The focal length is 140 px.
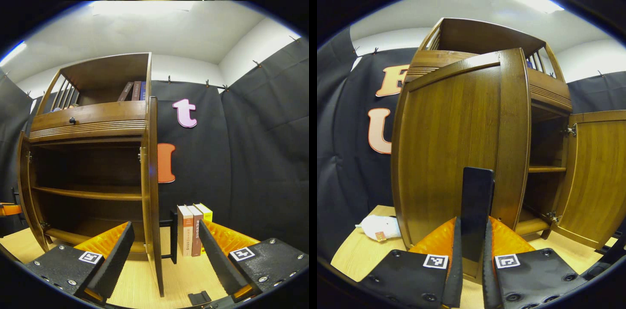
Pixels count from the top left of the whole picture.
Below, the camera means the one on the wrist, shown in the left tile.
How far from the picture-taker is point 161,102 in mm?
1134

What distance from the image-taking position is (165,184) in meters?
1.01

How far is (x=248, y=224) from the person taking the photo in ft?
2.33

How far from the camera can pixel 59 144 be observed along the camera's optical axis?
1.623 feet

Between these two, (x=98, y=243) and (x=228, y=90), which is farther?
(x=228, y=90)

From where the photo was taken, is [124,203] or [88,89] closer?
[124,203]

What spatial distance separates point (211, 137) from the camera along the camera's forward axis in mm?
1075

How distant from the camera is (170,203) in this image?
3.234 ft

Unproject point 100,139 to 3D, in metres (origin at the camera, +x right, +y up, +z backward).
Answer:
(-0.203, 0.061, -0.485)

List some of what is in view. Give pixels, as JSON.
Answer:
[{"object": "bench", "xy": [141, 283]}]

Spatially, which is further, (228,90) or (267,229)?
(228,90)

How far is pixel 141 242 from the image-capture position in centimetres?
51.1

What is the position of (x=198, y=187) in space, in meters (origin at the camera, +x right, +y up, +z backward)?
(0.341, -0.299, -1.000)

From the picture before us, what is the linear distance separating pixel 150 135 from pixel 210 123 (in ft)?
3.54

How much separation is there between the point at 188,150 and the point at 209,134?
250mm

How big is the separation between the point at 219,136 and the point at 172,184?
609 millimetres

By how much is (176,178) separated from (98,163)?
1.923 ft

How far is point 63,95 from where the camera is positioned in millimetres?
738
